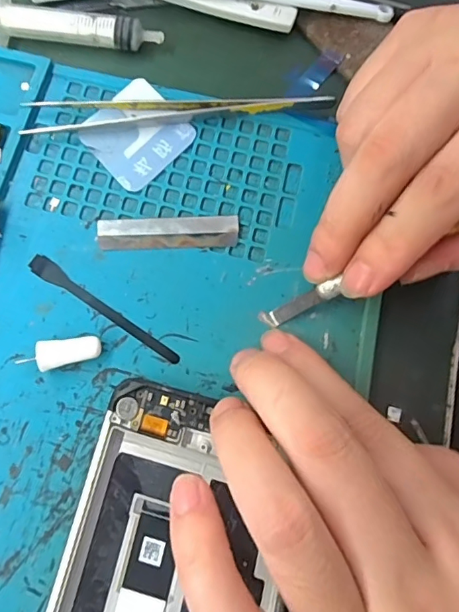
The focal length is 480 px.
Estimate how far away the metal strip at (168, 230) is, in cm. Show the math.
Opposite edges: (96, 235), (239, 230)
True span across the view ≈ 5.8 cm
Span in the image = sqrt((239 - 96)^2 + (235 - 230)^2) = 143 px
Depth = focal length * true span / span in the image = 480 * 5.8 / 143 = 19.5 cm
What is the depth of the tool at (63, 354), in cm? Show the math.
Opposite edges: (14, 362), (101, 352)
True span across the view ≈ 3.3 cm
Span in the image = sqrt((101 - 14)^2 + (362 - 352)^2) = 88 px
Depth = focal length * true span / span in the image = 480 * 3.3 / 88 = 18.0 cm
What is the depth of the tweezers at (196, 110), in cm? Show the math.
Opposite edges: (20, 132), (335, 98)
True span across the view ≈ 13.9 cm
Span in the image = sqrt((335 - 20)^2 + (132 - 98)^2) = 317 px
Depth = focal length * true span / span in the image = 480 * 13.9 / 317 = 21.0 cm
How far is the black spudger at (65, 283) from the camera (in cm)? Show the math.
Opposite edges: (32, 260), (180, 359)
True span across the view ≈ 7.0 cm
Span in the image = sqrt((180 - 32)^2 + (359 - 260)^2) = 178 px
Depth = focal length * true span / span in the image = 480 * 7.0 / 178 = 18.9 cm
